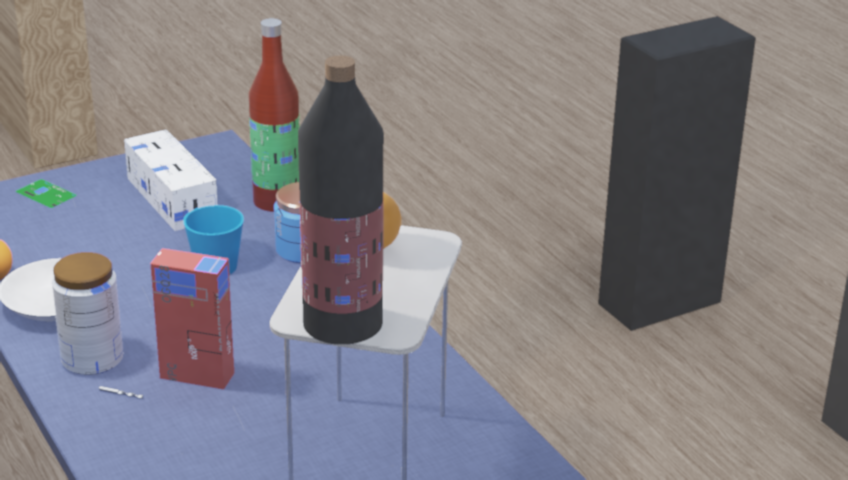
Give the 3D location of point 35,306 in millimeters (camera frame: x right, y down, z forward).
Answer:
(-543, 93, 2219)

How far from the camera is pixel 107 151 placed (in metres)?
4.025

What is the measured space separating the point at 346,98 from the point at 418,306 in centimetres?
29.4

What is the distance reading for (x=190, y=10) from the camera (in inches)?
190.48

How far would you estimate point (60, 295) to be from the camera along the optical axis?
2.026m

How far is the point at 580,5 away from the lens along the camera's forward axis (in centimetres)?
492.6

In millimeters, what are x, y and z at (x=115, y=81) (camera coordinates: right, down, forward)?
(-853, -438, 4388)

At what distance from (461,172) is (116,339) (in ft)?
6.446

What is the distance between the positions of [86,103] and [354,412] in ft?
6.930

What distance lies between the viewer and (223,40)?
464.5cm

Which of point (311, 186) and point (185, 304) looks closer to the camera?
point (311, 186)

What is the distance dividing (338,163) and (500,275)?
1971 mm

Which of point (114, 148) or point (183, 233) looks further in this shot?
point (114, 148)

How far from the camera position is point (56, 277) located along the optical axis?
6.635 feet

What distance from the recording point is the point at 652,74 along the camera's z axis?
305.8cm

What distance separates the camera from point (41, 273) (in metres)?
2.265

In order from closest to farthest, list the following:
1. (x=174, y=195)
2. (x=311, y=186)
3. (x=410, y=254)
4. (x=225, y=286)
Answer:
(x=311, y=186) < (x=410, y=254) < (x=225, y=286) < (x=174, y=195)
